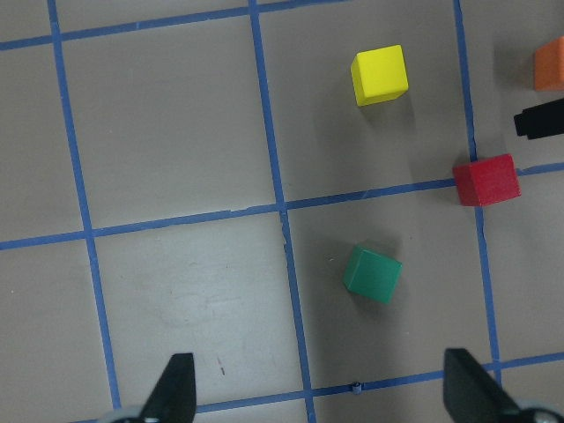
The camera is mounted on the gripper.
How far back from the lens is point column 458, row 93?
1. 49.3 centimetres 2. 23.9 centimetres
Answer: 1.
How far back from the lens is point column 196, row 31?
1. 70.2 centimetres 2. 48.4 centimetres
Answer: 2.
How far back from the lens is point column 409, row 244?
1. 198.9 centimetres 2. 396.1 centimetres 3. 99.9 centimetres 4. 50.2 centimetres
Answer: 4.
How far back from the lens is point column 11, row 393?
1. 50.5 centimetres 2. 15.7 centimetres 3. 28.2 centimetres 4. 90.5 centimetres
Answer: 1.
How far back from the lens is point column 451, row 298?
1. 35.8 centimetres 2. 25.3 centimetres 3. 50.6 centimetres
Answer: 3.
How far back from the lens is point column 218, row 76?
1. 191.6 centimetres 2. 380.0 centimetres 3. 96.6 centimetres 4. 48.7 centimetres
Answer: 4.
